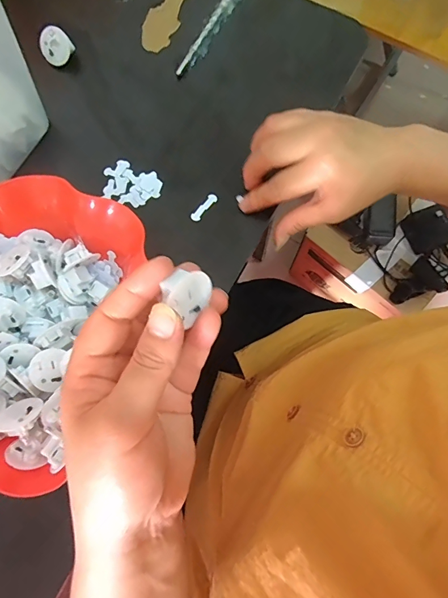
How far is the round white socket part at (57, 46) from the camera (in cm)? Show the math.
Edge pixels: (41, 31), (69, 60)
Physical size ≈ 4.1 cm
Size in the image = √((69 - 41)² + (60 - 31)²) = 40 px
Focal length ≈ 400 px
Depth = focal length × physical size / size in the image = 400 × 4.1 / 40 = 41.0 cm
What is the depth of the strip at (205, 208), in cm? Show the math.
Edge pixels: (215, 195), (192, 220)
Physical size ≈ 3.2 cm
Size in the image = √((215 - 192)² + (220 - 195)²) = 34 px
Depth = focal length × physical size / size in the image = 400 × 3.2 / 34 = 37.6 cm
